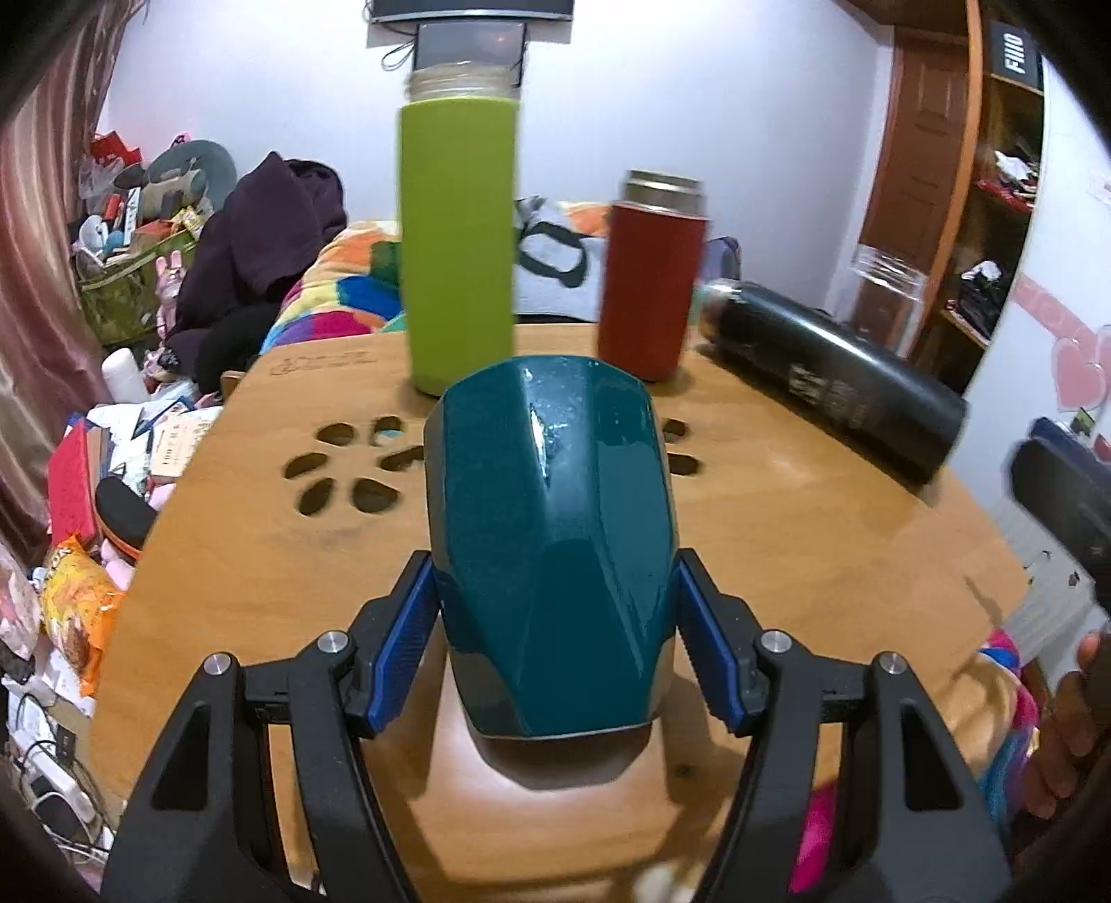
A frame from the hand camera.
Could you figure out which of the teal cup at pixel (553, 540) and the wooden bench at pixel (799, 528) is farther away?
=> The wooden bench
Tell me the width of the teal cup at pixel (553, 540) in the real world. [cm]
=> Approx. 5.9cm
So how far is the wooden bench at pixel (799, 528) from the teal cup at pixel (553, 540)? [cm]
=> Approx. 14.8cm
